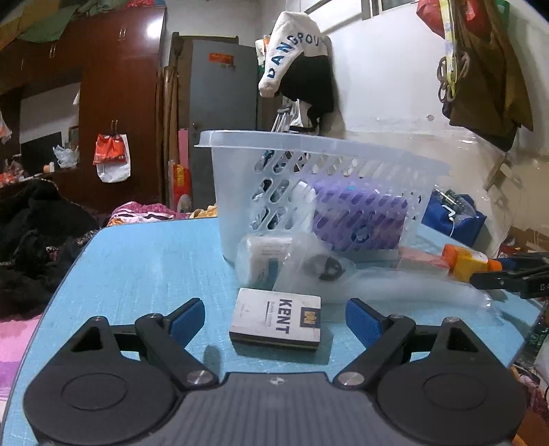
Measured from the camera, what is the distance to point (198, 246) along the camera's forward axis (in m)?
0.293

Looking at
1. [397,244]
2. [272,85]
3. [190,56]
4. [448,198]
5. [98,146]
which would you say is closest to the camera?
[397,244]

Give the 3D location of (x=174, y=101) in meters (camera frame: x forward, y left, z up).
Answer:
(2.221, 1.051, 1.492)

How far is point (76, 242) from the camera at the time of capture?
836mm

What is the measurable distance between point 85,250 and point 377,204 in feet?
1.140

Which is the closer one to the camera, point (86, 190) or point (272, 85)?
point (272, 85)

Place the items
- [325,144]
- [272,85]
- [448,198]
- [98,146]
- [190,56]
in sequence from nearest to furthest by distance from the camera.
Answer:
[325,144] → [448,198] → [272,85] → [98,146] → [190,56]

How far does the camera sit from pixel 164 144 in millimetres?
2262

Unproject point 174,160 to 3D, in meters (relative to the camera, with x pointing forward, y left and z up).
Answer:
(2.381, 1.035, 0.860)

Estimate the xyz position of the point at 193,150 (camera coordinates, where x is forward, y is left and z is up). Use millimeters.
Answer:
(2430, 854, 972)

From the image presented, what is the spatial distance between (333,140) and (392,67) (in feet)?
3.639

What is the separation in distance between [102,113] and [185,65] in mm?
1023

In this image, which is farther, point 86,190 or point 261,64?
point 86,190

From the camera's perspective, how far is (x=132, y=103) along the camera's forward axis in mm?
1768

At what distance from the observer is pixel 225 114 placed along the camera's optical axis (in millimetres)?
2421

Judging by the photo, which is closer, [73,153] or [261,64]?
[261,64]

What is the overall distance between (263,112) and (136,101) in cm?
137.7

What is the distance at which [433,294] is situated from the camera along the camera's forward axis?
0.213m

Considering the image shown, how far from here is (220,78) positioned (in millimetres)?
2226

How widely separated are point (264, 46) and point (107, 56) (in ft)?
4.901

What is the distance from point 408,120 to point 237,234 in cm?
102.7

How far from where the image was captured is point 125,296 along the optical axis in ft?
0.621

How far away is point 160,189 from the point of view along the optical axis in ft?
7.222
